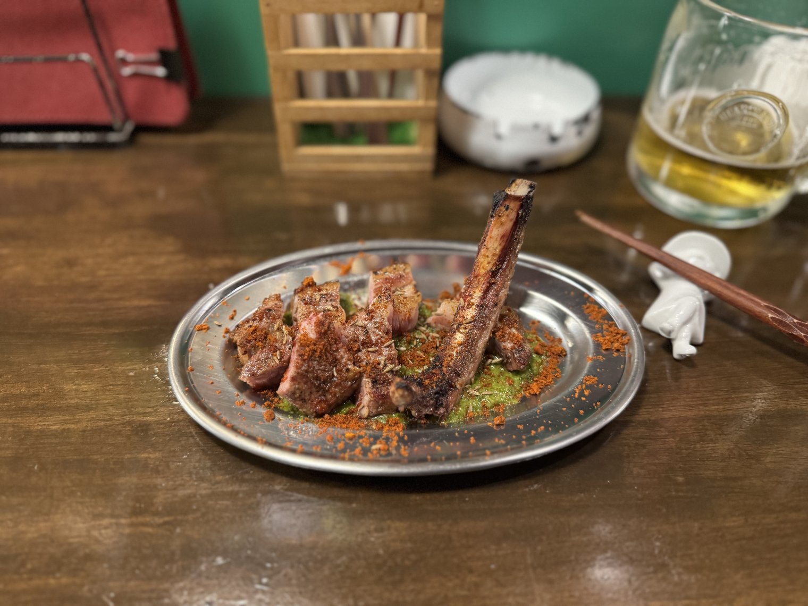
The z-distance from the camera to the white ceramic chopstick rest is 370 millimeters.
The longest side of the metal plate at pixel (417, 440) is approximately 216 millimeters.
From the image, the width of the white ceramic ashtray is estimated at 108 millimeters.
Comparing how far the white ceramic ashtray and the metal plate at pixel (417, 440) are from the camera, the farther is the white ceramic ashtray.
